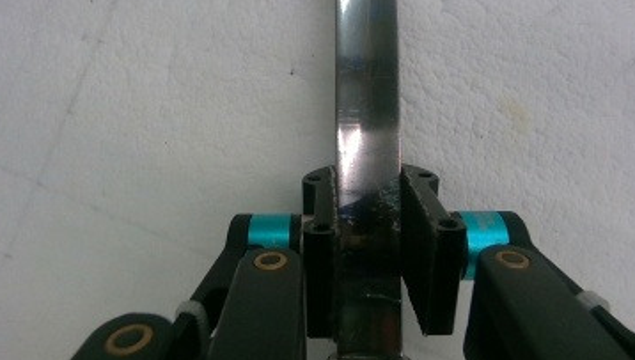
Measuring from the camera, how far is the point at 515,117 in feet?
0.359

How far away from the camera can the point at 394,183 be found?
0.289 feet

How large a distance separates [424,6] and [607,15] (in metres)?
0.052

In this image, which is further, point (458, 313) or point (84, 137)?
point (84, 137)

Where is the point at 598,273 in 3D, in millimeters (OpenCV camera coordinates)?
(79, 26, 105)

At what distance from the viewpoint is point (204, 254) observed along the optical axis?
0.113 m

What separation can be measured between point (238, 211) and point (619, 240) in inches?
4.28

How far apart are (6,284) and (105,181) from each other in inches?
1.70

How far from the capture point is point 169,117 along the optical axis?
117mm

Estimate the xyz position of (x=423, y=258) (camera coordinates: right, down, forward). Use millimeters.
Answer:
(20, 15, 74)

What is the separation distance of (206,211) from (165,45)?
5.2 centimetres

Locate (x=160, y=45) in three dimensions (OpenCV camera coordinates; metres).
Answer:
(-0.048, -0.041, 0.118)

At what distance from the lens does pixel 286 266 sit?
2.47 inches

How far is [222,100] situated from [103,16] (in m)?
0.046

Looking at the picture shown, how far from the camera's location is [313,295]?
7.3 centimetres

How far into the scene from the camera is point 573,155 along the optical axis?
0.353ft

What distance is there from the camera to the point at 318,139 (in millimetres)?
113

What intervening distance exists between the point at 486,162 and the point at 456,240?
50 millimetres

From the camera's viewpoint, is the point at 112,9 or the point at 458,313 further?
the point at 112,9

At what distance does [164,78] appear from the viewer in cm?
11.7
